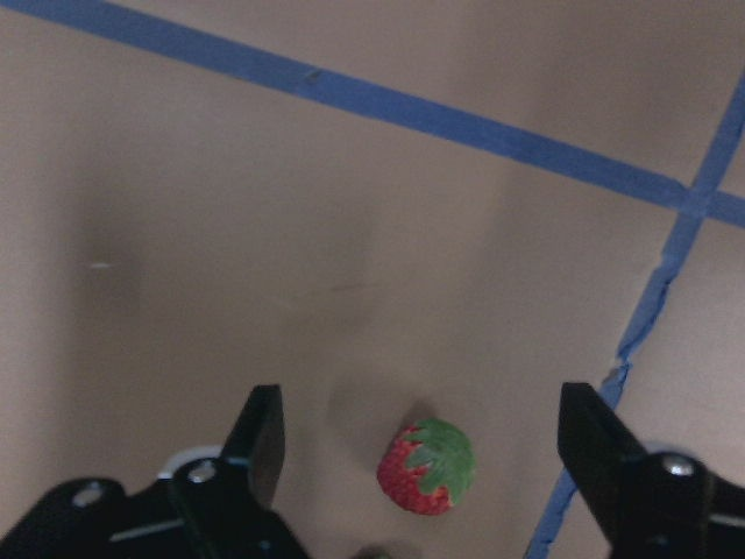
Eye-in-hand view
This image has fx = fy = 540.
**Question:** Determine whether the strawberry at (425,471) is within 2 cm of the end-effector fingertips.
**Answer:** No

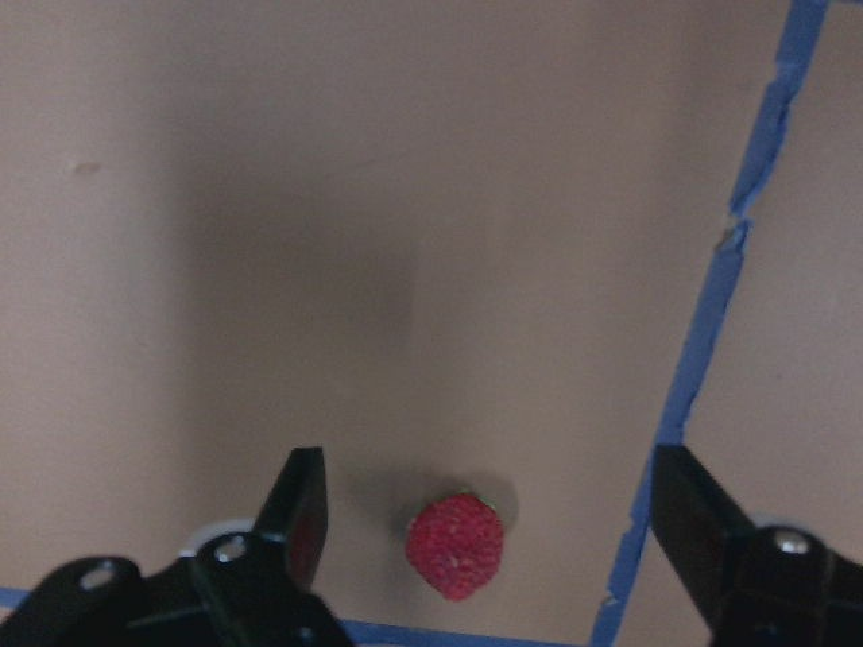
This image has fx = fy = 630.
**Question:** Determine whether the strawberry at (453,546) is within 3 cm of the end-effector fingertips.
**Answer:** No

